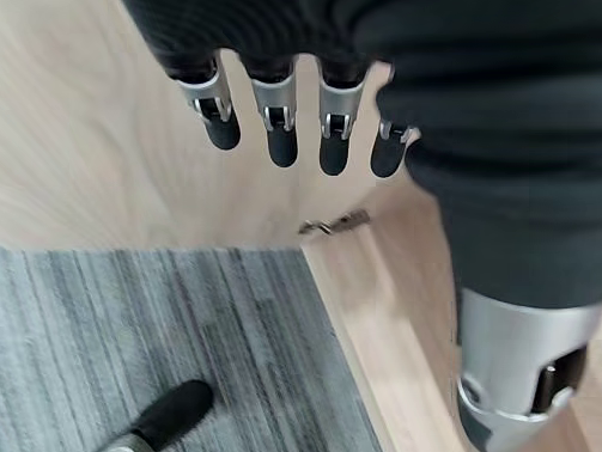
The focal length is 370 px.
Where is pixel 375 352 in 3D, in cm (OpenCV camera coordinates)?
(12.2, 20.7, 59.5)

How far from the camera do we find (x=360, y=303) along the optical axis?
61.4 cm

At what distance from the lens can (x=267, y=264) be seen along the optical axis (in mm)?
660

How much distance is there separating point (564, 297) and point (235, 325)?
23.41 inches

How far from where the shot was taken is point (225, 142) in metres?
0.171

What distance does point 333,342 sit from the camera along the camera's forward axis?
0.648 m

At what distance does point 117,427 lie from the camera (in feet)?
1.731

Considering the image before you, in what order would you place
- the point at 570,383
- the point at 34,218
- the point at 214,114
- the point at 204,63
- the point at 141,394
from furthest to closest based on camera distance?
the point at 141,394 > the point at 34,218 > the point at 214,114 > the point at 204,63 > the point at 570,383

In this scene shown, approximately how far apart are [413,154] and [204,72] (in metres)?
0.085

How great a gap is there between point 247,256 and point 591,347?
0.506m

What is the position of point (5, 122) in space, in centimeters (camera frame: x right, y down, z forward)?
(-19.5, -6.7, 26.1)

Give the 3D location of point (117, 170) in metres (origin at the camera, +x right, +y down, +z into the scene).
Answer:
(-0.159, -0.047, 0.338)

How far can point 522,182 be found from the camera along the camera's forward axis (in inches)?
2.16

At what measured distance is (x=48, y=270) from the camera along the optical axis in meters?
0.569

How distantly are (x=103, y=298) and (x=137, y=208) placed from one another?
0.228 m

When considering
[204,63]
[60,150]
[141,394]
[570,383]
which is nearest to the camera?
[570,383]

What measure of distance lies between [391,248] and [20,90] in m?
0.540

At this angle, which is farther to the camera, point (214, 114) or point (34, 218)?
point (34, 218)

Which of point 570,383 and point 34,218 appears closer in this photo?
point 570,383

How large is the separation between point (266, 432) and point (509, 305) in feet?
1.999

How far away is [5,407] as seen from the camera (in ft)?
1.645

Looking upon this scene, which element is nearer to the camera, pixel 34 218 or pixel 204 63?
pixel 204 63

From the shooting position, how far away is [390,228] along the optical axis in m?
0.658
